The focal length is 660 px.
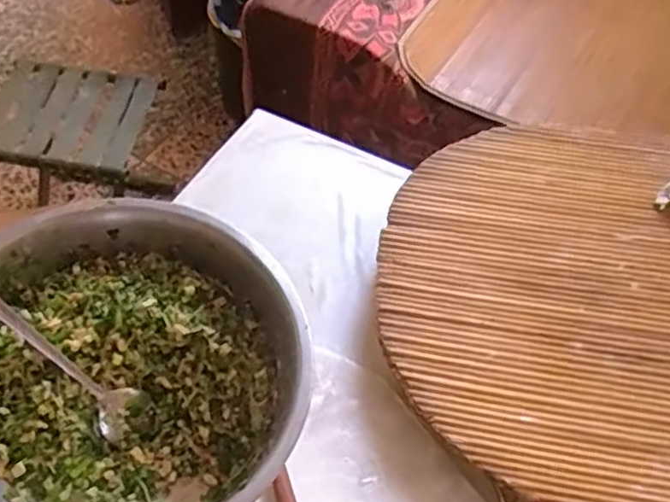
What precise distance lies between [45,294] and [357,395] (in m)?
0.265

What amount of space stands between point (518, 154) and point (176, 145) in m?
1.061

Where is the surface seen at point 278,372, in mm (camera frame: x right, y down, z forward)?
(-43, 89, 475)

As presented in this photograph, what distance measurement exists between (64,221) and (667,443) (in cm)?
47.9

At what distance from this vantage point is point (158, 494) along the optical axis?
18.30 inches

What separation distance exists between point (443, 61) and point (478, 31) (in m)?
0.109

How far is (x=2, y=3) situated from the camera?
178.2 cm

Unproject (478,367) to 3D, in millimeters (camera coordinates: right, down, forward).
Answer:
(109, 93, 535)

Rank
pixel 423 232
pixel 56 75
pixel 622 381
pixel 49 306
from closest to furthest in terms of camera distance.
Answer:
pixel 49 306 < pixel 622 381 < pixel 423 232 < pixel 56 75

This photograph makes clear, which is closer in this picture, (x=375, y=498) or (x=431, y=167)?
(x=375, y=498)

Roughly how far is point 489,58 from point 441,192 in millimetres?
592

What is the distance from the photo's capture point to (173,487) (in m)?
0.473

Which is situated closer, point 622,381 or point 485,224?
point 622,381

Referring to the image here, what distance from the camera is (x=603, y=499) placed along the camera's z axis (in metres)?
0.480

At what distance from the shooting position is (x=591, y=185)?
0.673m

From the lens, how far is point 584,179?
2.222 ft

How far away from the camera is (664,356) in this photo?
568 millimetres

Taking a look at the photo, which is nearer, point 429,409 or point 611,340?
point 429,409

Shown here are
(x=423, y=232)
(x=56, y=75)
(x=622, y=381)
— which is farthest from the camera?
(x=56, y=75)

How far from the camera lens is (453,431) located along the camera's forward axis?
1.619ft

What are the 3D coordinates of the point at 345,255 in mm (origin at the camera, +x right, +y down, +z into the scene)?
(7, 6, 656)

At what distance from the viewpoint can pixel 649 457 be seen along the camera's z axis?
0.508 meters
